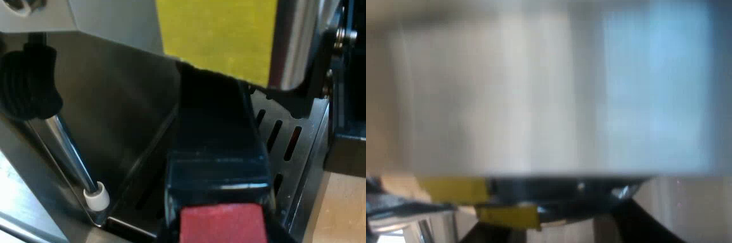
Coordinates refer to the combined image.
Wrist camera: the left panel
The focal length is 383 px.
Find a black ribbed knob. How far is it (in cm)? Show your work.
Pixel: (29, 81)
Endpoints: (29, 41), (32, 119)
Size in the image = √((32 − 29)² + (119 − 41)²) = 78 px
Real size ≈ 3.0 cm
Distance from the camera = focal length × real size ÷ size in the image = 383 × 3.0 ÷ 78 = 14.7 cm
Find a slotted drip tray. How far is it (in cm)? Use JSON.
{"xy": [284, 139], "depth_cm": 29.3}
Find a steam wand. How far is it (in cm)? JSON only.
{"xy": [73, 154], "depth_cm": 19.0}
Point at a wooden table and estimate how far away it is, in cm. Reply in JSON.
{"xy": [355, 224], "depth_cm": 31.2}
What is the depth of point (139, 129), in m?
0.267
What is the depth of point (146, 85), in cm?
25.8
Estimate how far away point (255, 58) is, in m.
0.080
